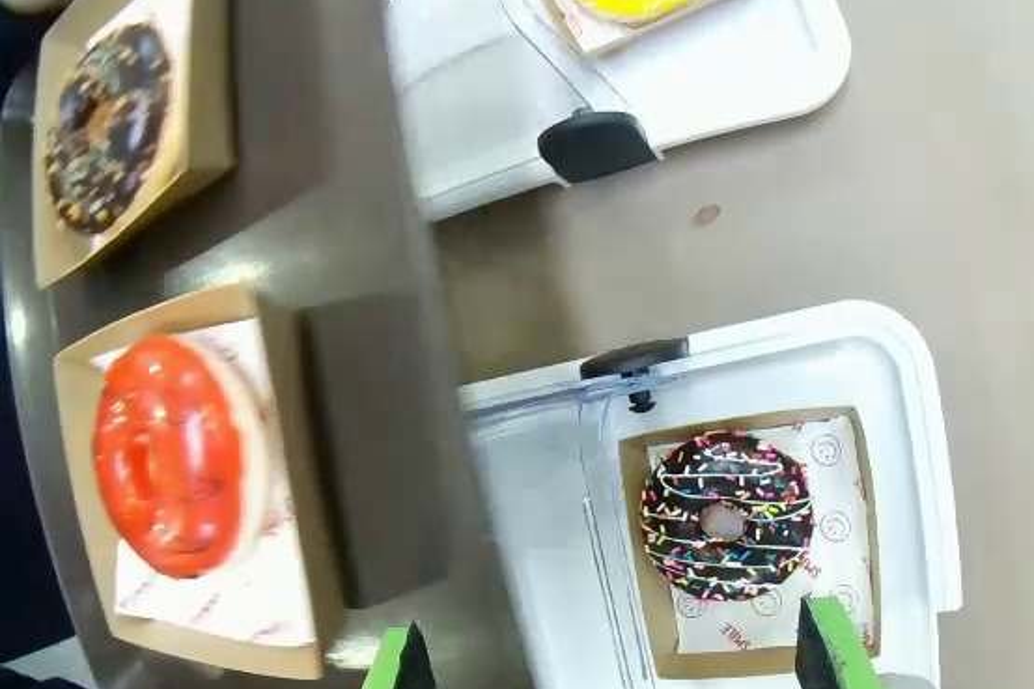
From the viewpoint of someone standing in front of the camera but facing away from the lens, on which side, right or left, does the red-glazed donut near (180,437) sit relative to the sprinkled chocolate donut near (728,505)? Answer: left
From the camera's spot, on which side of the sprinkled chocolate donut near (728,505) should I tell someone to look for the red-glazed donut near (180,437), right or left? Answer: left
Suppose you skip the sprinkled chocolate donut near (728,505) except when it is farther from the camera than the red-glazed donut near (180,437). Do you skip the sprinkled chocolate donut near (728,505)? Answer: no
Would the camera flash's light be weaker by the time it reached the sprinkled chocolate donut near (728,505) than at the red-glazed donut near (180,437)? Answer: yes
